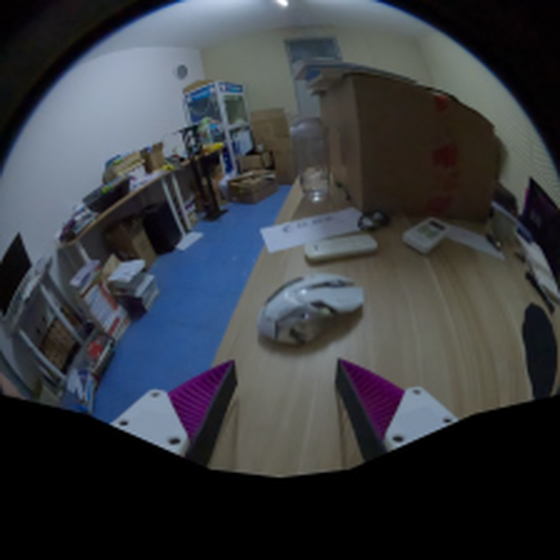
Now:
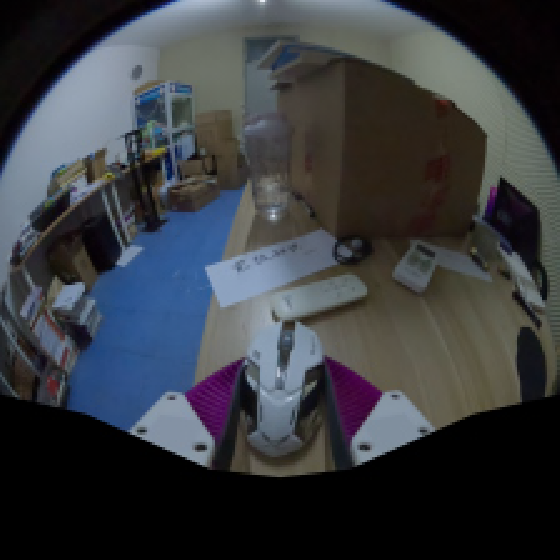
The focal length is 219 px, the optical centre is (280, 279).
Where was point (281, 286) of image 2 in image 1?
[313, 240]
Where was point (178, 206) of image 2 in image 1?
[238, 197]
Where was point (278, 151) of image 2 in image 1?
[317, 146]
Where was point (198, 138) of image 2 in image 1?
[254, 135]
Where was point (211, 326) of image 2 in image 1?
[260, 263]
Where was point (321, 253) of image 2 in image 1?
[348, 222]
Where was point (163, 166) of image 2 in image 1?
[221, 160]
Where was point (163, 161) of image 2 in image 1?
[221, 155]
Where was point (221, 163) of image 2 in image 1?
[278, 159]
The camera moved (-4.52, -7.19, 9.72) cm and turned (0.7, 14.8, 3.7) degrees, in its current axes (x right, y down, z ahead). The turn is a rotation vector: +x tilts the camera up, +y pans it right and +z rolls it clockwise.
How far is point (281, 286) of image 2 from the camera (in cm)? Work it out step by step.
In image 1: (313, 240)
Lens distortion: small
With the camera's turn undone = (313, 240) rotated by (-0.7, -14.8, -3.7) degrees = (254, 243)
Shift in y = 243 - 286 = -43 px
Pixels from centre = 243 - 279 = -36 px
Depth = (focal length × move down - pixels from centre × move ahead) / shift = (219 × (-7.19) - (-36) × 9.72) / (-43) = (-1574.61 - (-349.92)) / (-43) = -1224.69 / (-43) = 28.5 cm
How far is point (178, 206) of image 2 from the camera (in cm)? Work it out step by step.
In image 1: (238, 197)
Lens distortion: too large to triangulate
Depth ≈ 228.3 cm
